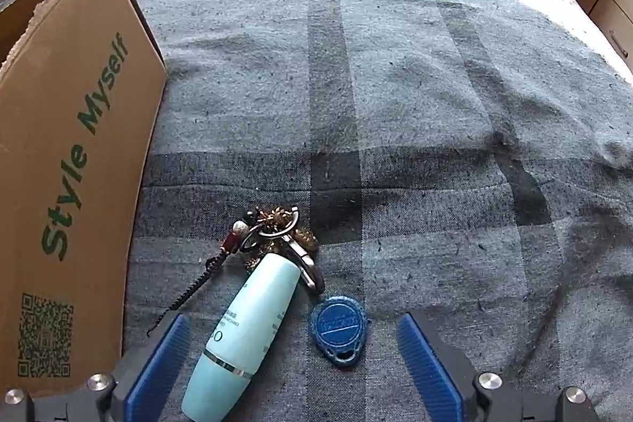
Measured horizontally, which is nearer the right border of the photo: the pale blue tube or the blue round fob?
the blue round fob

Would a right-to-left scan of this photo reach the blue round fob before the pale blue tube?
yes

